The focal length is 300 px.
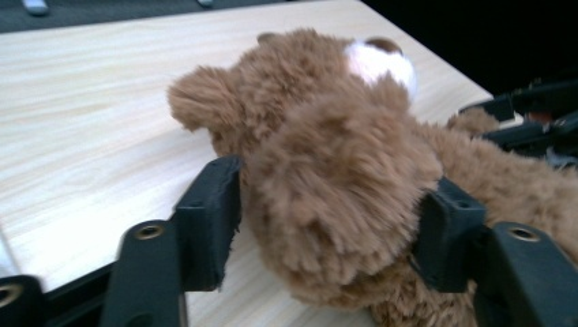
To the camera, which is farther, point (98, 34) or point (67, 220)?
point (98, 34)

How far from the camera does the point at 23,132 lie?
20.6 centimetres

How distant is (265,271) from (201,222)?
0.135 metres

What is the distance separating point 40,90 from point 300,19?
1.047ft

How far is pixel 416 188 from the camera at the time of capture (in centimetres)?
7.9

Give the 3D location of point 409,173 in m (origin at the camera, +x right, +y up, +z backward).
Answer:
(0.032, -0.003, -0.078)

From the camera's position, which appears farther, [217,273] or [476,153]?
[476,153]

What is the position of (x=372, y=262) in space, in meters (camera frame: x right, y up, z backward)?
(0.022, -0.027, -0.079)

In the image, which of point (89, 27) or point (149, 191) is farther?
point (89, 27)

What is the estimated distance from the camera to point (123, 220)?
0.616 ft

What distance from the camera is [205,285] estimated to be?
71 millimetres

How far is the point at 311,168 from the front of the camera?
0.085m

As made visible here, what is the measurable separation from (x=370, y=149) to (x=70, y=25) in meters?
1.620

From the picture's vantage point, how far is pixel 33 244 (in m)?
0.167

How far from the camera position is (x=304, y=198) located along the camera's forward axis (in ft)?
0.267

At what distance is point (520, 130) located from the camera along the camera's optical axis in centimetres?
19.0

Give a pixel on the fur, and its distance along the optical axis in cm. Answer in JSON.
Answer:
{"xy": [327, 136], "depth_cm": 8.7}

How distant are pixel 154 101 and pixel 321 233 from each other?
0.744 ft
